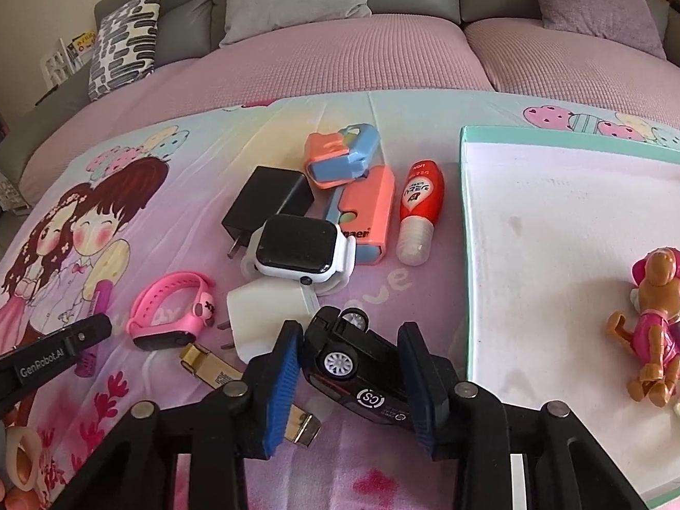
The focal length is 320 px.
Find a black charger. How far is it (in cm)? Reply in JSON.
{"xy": [271, 197], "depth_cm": 19.5}
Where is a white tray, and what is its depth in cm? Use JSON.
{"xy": [537, 244], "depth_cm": 16.2}
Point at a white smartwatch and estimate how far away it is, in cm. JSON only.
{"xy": [302, 251], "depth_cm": 14.7}
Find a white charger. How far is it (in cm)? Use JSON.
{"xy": [264, 318], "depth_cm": 14.5}
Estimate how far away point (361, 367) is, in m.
0.111
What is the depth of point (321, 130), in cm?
27.9
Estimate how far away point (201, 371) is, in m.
0.140
